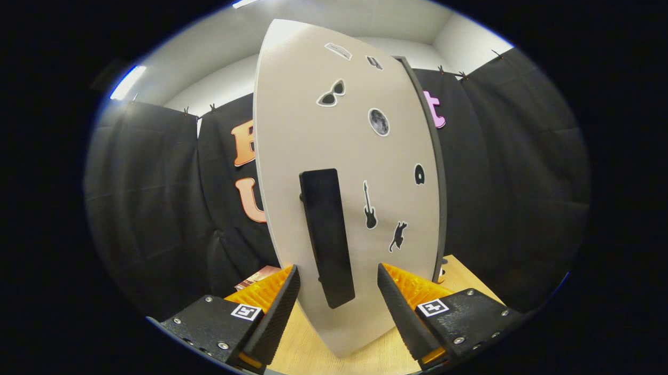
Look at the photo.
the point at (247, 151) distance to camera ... 91 cm
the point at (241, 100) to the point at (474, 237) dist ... 187 cm
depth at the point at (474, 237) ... 80 cm
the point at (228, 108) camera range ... 97 cm
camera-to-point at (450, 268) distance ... 63 cm
